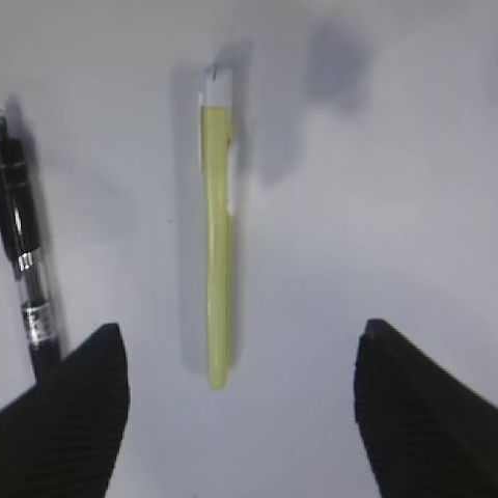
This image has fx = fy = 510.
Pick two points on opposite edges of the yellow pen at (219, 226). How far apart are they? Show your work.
Actual span ~ 12.6 cm
Edges: (214, 65), (225, 382)
Span in pixels = sqrt((225 - 214)**2 + (382 - 65)**2) = 317 px
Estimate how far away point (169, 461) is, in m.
0.243
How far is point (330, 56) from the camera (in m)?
0.175
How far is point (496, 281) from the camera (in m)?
0.199
